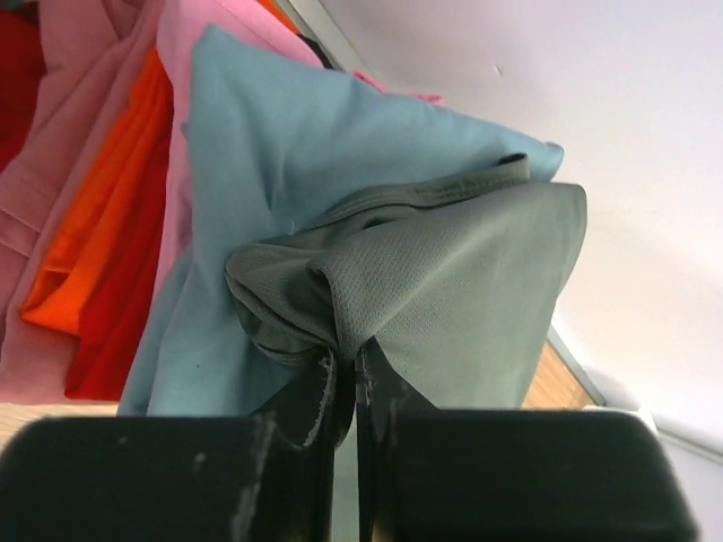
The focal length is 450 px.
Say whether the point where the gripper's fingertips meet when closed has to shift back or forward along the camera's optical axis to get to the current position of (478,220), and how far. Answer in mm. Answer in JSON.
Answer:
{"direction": "forward", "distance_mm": 25}

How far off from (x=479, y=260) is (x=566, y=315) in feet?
1.90

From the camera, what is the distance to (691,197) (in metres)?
0.32

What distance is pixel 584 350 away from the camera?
0.81 metres

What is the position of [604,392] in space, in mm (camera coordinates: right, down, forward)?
(532, 261, 965)

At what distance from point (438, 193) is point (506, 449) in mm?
169

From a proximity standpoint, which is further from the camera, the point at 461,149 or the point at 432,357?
the point at 461,149

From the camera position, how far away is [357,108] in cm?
17.6

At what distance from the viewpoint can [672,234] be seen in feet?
1.23

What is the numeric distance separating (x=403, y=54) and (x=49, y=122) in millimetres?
250

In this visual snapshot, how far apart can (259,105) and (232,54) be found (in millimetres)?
17

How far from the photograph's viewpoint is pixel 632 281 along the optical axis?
19.19 inches

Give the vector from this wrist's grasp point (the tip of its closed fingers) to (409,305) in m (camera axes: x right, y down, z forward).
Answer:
(0.019, -0.007, 0.004)

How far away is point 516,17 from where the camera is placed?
26.2 cm

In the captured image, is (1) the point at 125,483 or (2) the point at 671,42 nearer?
(1) the point at 125,483

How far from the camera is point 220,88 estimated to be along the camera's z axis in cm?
14.3

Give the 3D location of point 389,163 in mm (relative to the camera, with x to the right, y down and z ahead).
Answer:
(11, -47, 189)

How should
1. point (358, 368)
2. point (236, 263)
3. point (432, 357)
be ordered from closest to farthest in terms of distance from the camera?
point (358, 368), point (236, 263), point (432, 357)

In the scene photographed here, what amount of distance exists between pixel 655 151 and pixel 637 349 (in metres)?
0.46

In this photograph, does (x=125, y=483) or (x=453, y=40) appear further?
(x=453, y=40)

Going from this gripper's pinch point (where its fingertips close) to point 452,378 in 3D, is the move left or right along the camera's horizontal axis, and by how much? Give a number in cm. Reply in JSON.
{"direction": "right", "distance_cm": 4.2}

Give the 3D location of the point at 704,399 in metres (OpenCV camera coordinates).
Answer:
(0.560, 0.206, 0.719)

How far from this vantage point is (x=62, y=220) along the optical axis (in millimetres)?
180

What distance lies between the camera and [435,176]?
0.671ft

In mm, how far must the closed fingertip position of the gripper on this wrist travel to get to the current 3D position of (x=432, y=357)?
43

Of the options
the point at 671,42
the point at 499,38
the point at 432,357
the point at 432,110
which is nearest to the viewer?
the point at 432,357

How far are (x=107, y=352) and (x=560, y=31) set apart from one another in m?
0.29
